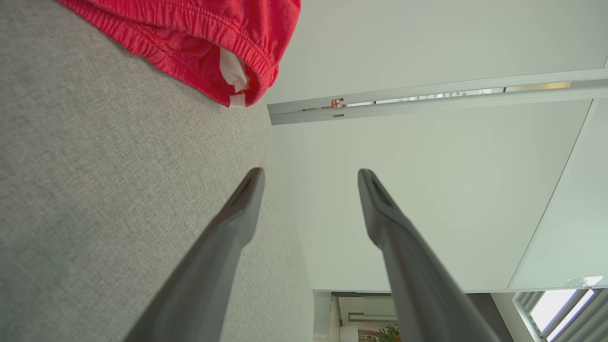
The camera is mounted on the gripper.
- How far do you reckon the spot at pixel (292, 264) is from the spot at pixel (394, 184) (centimeters)? No need to be exact. Number only.
= 51
- Tell me the distance from the viewpoint to the spot at pixel (190, 168). Use centimeters. No need to be exact. Number only.
= 20
- What depth would a depth sensor at the camera report for the spot at pixel (119, 106) (centimeters)? No need to be exact. Number only.
= 14
- I'd like the distance from the camera to the spot at pixel (394, 184). Use centimeters. No need to be exact. Number only.
= 83
